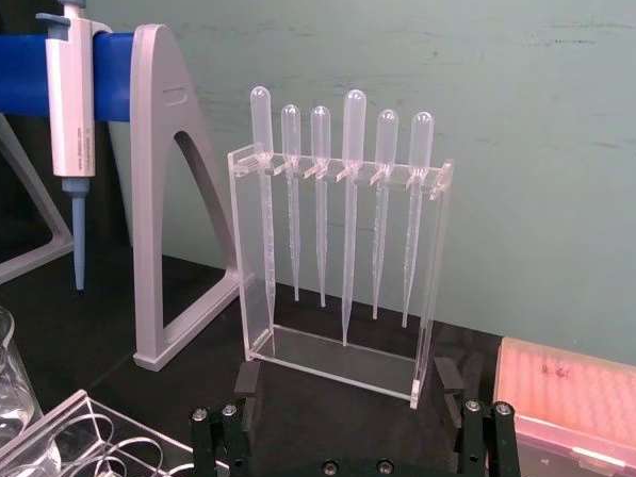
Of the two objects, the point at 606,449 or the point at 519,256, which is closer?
the point at 606,449

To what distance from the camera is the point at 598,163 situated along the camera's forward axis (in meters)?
0.56

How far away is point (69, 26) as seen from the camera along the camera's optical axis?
30.8cm

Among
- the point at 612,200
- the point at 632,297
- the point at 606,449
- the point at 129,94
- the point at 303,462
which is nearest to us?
the point at 606,449

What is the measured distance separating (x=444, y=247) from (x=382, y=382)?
1.345 ft

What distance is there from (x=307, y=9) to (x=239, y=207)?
466 mm

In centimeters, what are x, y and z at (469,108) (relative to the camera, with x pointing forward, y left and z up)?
(60.2, -21.8, 18.8)

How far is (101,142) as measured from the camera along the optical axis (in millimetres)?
902

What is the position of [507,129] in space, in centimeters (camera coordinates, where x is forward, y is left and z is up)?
(59.2, -26.8, 15.5)

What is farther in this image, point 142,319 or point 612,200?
point 612,200

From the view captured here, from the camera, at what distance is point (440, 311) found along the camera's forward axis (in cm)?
77.1

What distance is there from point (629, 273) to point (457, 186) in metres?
0.27

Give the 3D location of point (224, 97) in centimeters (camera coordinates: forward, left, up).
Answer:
(77.4, 17.4, 26.2)

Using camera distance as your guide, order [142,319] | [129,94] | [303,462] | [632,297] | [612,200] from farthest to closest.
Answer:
[632,297] → [612,200] → [142,319] → [129,94] → [303,462]

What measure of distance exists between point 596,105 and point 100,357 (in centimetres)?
64.8

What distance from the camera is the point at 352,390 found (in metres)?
0.35

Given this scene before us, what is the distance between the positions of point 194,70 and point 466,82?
19.18 inches

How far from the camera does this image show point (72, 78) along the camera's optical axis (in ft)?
1.03

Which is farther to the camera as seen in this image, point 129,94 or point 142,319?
point 142,319

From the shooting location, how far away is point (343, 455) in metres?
0.30

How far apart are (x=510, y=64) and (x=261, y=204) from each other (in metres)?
0.43

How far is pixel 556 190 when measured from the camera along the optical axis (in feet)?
1.97

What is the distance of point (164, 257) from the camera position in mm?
568
